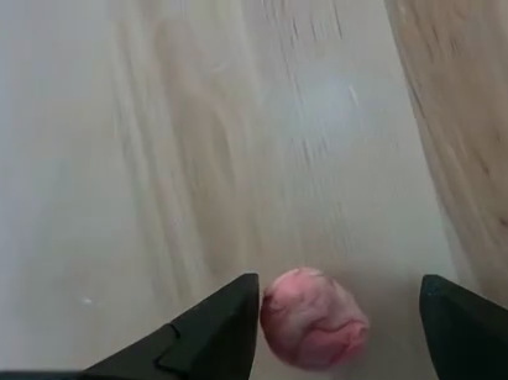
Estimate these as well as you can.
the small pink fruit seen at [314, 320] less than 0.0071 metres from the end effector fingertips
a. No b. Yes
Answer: a
